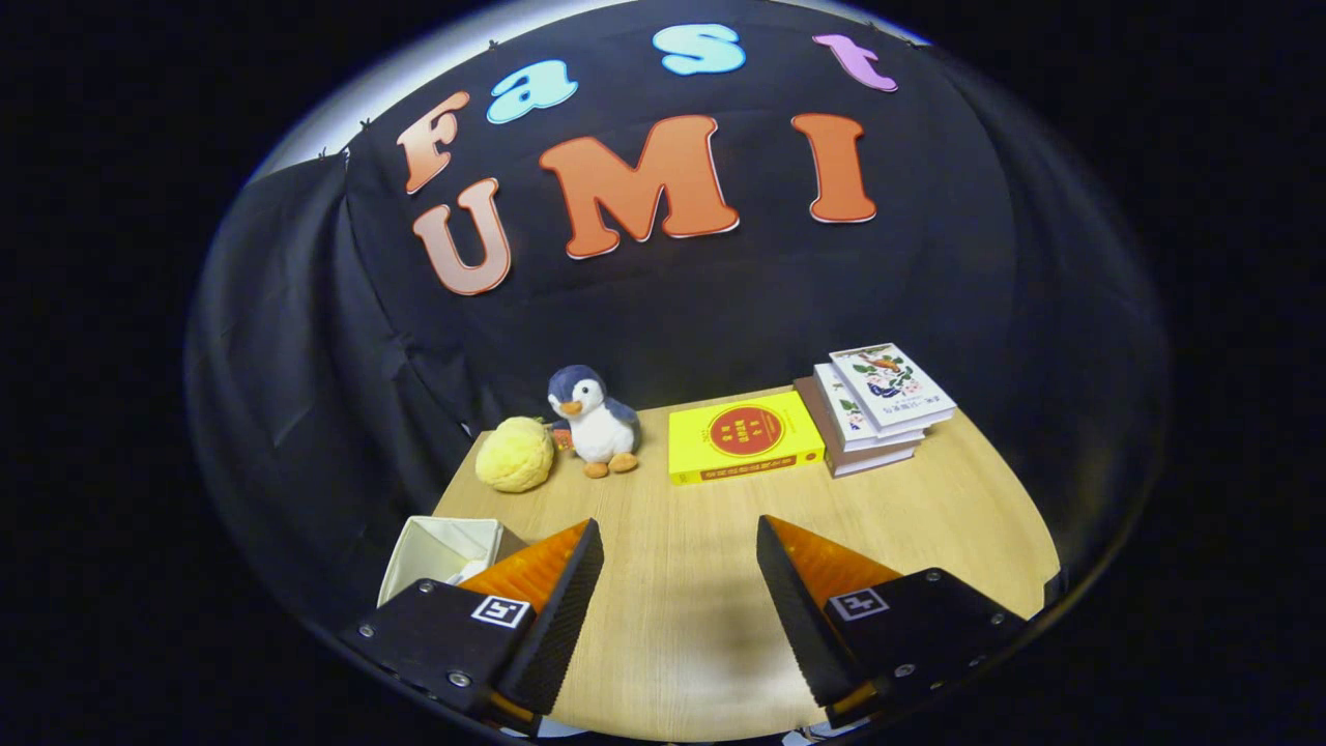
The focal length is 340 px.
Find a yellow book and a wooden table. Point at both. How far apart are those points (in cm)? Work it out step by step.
Yellow book: at (744, 440), depth ≈ 55.4 cm
Wooden table: at (684, 611), depth ≈ 34.3 cm
Gap in the image plane ≈ 24.8 cm
Depth gap = 55.4 - 34.3 = 21.1 cm
Straight-line distance = √(gap in the image plane² + depth gap²) = √(24.8² + 21.1²) = 32.6 cm
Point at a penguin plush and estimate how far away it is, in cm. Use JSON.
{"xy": [596, 420], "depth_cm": 57.8}
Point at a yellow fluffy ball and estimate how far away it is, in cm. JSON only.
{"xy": [515, 454], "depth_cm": 55.9}
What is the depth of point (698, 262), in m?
0.624
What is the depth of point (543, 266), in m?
0.671
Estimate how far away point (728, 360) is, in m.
0.759
